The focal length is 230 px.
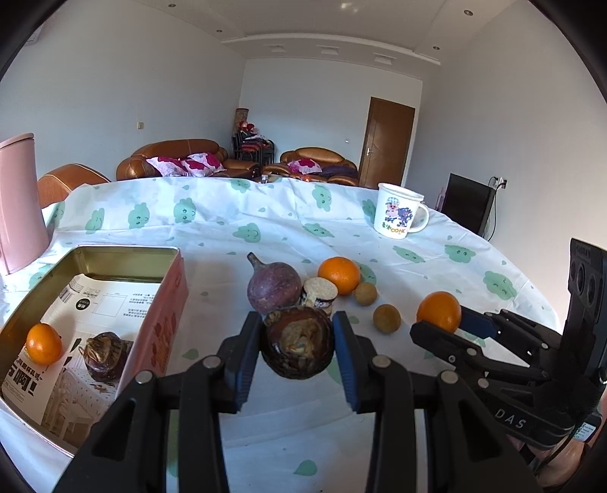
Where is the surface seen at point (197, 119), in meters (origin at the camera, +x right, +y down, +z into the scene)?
(-1.604, -2.251, 2.975)

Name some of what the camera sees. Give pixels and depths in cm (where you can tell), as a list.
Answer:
- tin (172, 288): 16.9 cm
- dark chestnut (104, 360)
- brown chestnut (298, 347): 10.0 cm

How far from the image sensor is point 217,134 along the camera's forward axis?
3623mm

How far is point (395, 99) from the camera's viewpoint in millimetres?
3348

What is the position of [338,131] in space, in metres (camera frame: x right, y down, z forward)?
(0.780, -2.422, 3.876)

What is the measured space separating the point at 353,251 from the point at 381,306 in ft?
0.501

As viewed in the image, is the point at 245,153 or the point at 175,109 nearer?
the point at 175,109

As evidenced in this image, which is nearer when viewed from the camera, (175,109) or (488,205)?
(488,205)

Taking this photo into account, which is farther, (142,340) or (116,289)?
(116,289)

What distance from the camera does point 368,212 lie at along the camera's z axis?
0.509 metres

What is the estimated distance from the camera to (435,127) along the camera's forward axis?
266.7 centimetres

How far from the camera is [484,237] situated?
4.268 ft

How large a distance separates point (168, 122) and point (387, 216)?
3.336 m

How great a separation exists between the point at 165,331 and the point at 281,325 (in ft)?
0.340

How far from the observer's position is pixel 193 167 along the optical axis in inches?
95.88

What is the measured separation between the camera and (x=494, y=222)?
3.882ft

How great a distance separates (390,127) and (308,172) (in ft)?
6.631

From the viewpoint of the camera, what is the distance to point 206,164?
8.979ft
